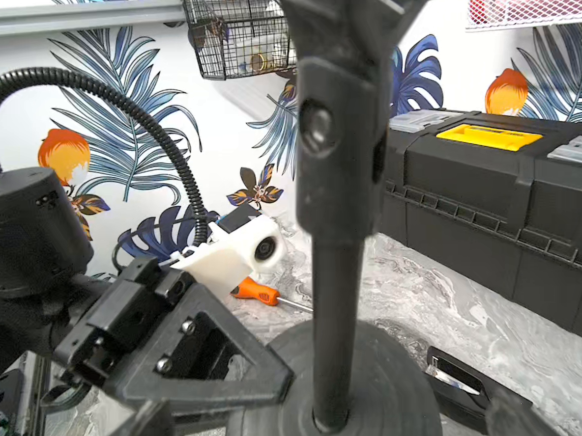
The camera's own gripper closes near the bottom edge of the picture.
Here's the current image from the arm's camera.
The forward offset of the black toolbox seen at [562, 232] from the gripper's fingertips along the tool axis is 256 millimetres.
To line the gripper up with the black toolbox, it needs to move 241 millimetres right.
